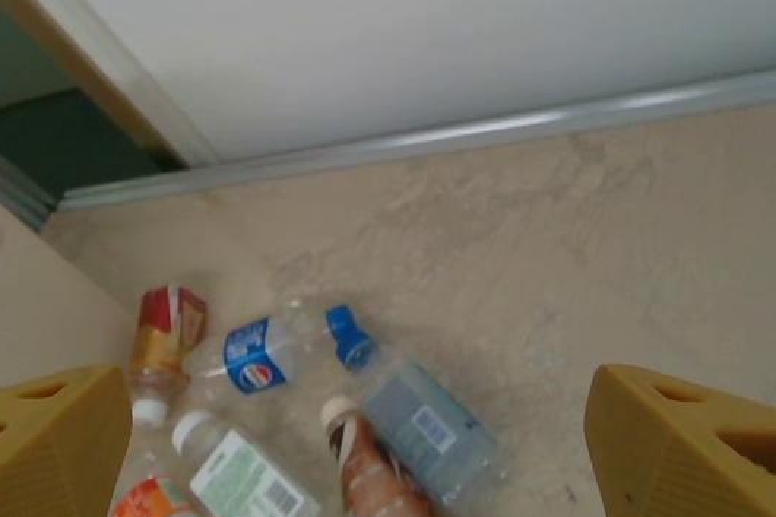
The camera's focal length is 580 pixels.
What advance is still needed to bring the fingertips level with the bottle at (x=388, y=507)?

Counting only the direction the gripper points, the bottle at (x=388, y=507) is ahead of the jaw tips by 6.6 in.

Does the bottle at (x=388, y=507) appear on the right-hand side relative to the gripper?

yes

Robot, how far up or down in your own frame do you need to shift to line up with the bottle at (x=388, y=507)?

The up/down move of the end effector in its own frame that lines it up with the bottle at (x=388, y=507) is 11.1 in down.

